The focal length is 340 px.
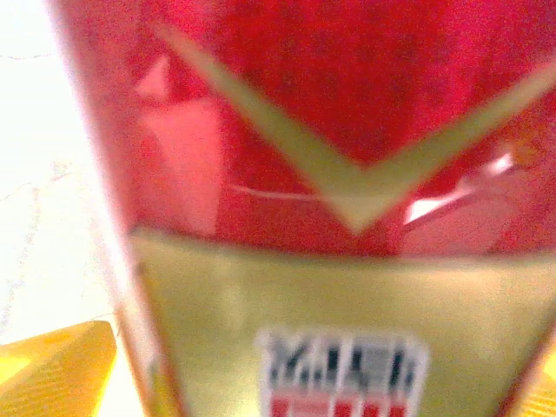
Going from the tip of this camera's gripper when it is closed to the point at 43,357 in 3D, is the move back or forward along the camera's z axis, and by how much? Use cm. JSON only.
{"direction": "back", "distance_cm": 2.4}

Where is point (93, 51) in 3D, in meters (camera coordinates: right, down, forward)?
(-0.044, -0.039, 0.082)

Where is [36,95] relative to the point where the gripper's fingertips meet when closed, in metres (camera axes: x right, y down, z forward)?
(-0.061, -0.064, -0.007)

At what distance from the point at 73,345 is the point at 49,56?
0.069 meters

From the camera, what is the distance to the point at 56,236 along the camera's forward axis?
10.1 centimetres

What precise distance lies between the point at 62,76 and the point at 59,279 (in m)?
0.061

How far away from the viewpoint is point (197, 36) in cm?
7.9

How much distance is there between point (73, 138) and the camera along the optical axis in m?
0.090

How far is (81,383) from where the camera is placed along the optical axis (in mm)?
78

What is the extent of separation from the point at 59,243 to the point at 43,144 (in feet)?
0.098

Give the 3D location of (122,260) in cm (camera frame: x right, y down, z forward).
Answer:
(-4.5, 1.5, 10.1)

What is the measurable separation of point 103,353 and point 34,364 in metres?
0.023

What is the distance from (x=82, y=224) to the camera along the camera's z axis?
9.9 centimetres

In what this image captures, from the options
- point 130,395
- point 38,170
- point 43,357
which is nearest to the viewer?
point 43,357

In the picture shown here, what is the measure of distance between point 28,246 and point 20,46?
5.6 cm

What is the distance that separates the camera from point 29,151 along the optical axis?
92 mm

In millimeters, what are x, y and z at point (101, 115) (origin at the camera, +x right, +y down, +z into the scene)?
(-45, -24, 88)

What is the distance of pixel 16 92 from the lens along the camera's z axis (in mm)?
86

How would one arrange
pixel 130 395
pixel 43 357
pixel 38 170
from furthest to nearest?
pixel 130 395
pixel 38 170
pixel 43 357

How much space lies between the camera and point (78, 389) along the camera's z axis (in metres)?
0.077

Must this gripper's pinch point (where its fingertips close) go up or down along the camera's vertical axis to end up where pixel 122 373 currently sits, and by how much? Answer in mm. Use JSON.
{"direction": "down", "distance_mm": 23}

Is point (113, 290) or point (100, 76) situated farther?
point (113, 290)

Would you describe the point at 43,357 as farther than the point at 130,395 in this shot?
No

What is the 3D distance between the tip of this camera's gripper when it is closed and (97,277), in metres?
0.058

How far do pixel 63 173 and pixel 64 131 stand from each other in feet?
0.038

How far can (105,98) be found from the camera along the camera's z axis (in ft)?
0.284
